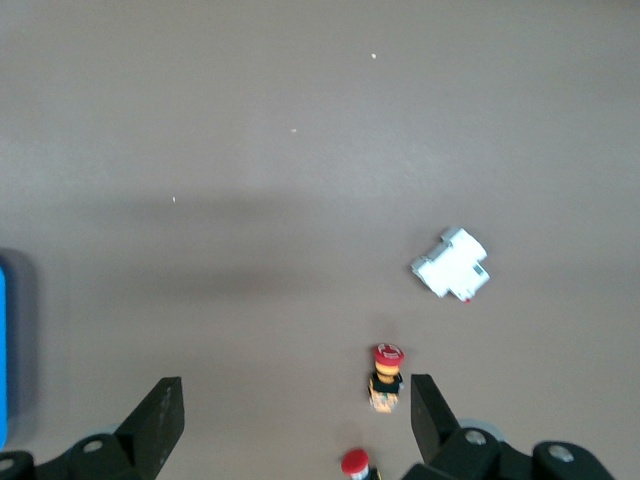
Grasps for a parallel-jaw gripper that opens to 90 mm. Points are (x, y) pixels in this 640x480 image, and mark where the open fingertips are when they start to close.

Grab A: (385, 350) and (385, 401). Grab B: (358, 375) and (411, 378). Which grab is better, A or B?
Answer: B

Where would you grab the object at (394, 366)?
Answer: [[362, 374], [408, 378]]

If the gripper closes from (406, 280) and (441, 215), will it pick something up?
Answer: No

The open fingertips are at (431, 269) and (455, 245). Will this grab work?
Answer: No

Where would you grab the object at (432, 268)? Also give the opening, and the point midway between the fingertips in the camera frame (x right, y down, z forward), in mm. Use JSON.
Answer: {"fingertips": [[433, 295], [471, 233]], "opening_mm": 90, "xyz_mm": [162, 29, 480]}

